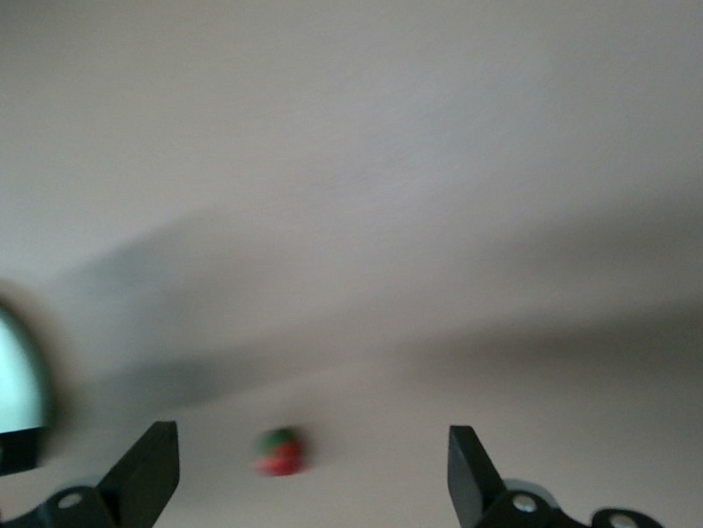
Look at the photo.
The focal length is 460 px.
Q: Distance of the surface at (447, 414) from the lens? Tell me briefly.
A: Around 11.6 inches.
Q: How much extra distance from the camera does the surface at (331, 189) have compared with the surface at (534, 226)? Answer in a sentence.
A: It's 1.6 inches deeper.
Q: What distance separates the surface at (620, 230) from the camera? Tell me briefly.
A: Depth: 9.6 inches.
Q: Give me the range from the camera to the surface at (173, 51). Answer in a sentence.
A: The camera is 12.7 inches from the surface at (173, 51).
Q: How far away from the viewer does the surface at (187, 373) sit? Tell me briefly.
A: Around 14.5 inches.
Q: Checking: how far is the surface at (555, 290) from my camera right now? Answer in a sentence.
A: It's roughly 10.3 inches from the lens.
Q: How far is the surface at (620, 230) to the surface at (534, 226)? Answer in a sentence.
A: It's about 1.7 inches.
